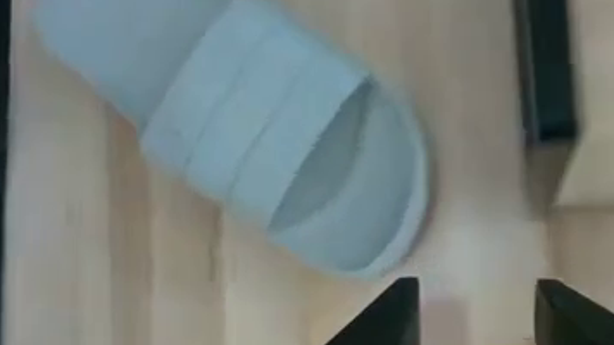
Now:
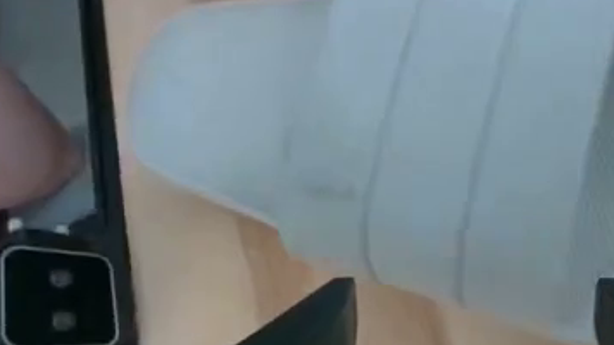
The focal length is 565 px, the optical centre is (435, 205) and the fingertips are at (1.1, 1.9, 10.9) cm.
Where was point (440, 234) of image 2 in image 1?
[224, 173]
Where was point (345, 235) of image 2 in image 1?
[178, 156]
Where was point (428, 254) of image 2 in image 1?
[216, 180]
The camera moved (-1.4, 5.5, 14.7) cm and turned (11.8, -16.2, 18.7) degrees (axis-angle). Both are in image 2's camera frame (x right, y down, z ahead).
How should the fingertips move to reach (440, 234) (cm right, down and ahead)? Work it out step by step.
Match in image 1: (224, 173)
Lens distortion: small
With the camera's turn undone = (224, 173) rotated by (-11.8, 16.2, -18.7) degrees = (408, 329)
Parallax in y = 329 − 234 = 95 px
Pixels from centre = 329 − 205 = 124 px
Depth = (focal length × move down − pixels from centre × move ahead) ÷ parallax = (565 × 5.5 − 124 × 14.7) ÷ 95 = (3107.5 − 1822.8) ÷ 95 = 1284.7 ÷ 95 = 13.5 cm
Right of the camera = (x − centre x) × depth ÷ focal length = (440 − 435) × 13.5 ÷ 565 = 0.1 cm
Down from the camera = (y − centre y) × depth ÷ focal length = (234 − 205) × 13.5 ÷ 565 = 0.7 cm
From the fingertips = (right, down, depth) − fingertips = (0.1, 0.7, 13.5) − (1.1, 1.9, 10.9) = (-1.0, -1.2, 2.6) cm
Is that point where the fingertips would close? no
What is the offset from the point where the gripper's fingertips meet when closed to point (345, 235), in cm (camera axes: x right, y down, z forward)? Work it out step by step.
Match in image 1: (178, 156)
Lens distortion: small
With the camera's turn undone = (178, 156) rotated by (-11.8, 16.2, -18.7) degrees = (365, 326)
Parallax in y = 326 − 235 = 91 px
Pixels from centre = 326 − 205 = 121 px
Depth = (focal length × move down − pixels from centre × move ahead) ÷ parallax = (565 × 5.5 − 121 × 14.7) ÷ 91 = (3107.5 − 1778.7) ÷ 91 = 1328.8 ÷ 91 = 14.6 cm
Right of the camera = (x − centre x) × depth ÷ focal length = (345 − 435) × 14.6 ÷ 565 = -2.3 cm
Down from the camera = (y − centre y) × depth ÷ focal length = (235 − 205) × 14.6 ÷ 565 = 0.8 cm
From the fingertips = (right, down, depth) − fingertips = (-2.3, 0.8, 14.6) − (1.1, 1.9, 10.9) = (-3.4, -1.1, 3.7) cm
Is that point where the fingertips would close? no
